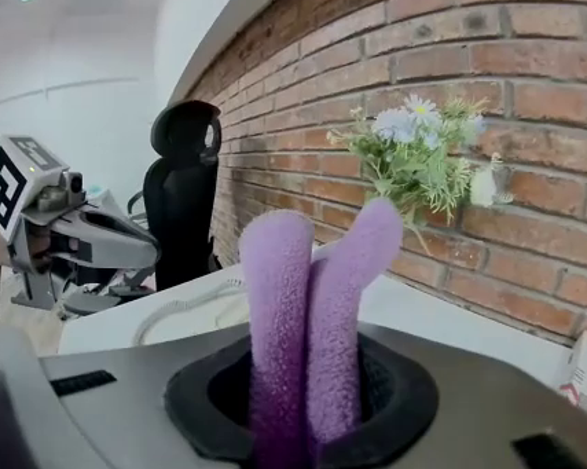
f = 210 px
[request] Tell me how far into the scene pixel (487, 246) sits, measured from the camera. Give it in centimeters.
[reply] 24.3 cm
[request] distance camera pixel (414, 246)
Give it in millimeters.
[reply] 347 mm
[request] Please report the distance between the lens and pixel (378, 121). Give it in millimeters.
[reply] 223 mm
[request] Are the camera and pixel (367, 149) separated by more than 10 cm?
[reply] yep
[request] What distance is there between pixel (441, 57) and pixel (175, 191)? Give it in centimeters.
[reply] 63.6 cm
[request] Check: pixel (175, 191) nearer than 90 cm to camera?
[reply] yep
